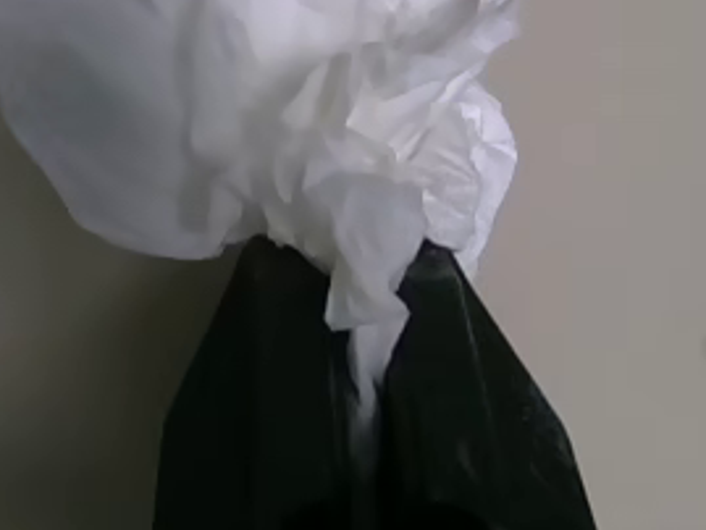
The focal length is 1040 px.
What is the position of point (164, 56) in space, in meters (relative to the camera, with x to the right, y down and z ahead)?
(-0.019, -0.021, 0.104)

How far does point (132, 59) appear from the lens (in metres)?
0.103

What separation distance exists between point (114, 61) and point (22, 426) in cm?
4.7

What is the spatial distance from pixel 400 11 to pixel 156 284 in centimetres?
4.5

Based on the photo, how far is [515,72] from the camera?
0.145 metres

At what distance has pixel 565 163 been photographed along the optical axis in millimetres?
144

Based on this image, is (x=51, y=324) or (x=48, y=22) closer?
(x=48, y=22)

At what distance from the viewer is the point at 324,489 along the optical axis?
3.09 inches

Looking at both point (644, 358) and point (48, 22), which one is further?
point (644, 358)

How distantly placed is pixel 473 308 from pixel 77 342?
0.172 ft

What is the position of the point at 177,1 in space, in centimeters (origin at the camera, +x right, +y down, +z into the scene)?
(-1.8, -2.7, 10.4)

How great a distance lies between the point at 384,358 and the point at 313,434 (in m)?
0.013

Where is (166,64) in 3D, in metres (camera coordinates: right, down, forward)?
(-0.019, -0.021, 0.104)

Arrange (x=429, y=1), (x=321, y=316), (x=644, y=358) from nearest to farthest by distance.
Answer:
1. (x=321, y=316)
2. (x=429, y=1)
3. (x=644, y=358)

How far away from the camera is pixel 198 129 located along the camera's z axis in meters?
0.104

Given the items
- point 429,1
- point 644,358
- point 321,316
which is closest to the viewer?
point 321,316

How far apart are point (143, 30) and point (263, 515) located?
0.052 meters

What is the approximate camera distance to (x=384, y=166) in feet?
0.348

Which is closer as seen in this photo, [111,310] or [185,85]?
[185,85]

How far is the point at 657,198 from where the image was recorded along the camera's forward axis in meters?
0.147

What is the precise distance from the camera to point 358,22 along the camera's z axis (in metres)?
0.112

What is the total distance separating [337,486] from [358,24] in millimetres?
54

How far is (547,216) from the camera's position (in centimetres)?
14.3
